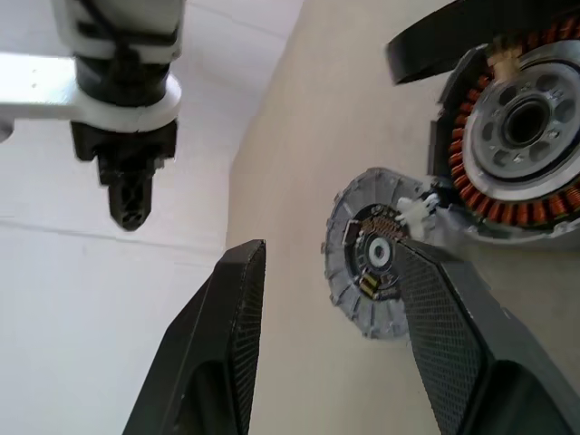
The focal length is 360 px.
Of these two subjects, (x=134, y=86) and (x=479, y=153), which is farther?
(x=134, y=86)

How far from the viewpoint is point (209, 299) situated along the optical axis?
69 mm

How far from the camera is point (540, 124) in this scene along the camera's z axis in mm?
120

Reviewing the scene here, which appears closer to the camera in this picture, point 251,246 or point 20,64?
point 251,246

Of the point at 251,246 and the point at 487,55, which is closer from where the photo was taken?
the point at 251,246

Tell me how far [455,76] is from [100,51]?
0.17 meters

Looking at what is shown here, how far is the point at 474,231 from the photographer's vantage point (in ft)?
0.46

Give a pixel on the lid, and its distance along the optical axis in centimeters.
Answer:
(366,263), 19.8 centimeters

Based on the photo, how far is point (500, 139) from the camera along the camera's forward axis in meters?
0.13

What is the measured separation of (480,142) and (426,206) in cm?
3.3

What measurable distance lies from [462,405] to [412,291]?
1.21 inches

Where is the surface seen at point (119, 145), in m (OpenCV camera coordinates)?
(-0.106, -0.047, 0.219)

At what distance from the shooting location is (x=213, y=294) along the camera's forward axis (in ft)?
0.23

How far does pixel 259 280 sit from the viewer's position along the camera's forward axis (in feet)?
0.30

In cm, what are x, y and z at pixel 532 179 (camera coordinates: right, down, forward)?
(8.3, -1.4, 12.1)

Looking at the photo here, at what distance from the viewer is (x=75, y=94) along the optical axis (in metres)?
0.19

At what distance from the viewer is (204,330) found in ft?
0.21

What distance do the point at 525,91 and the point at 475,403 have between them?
0.11m
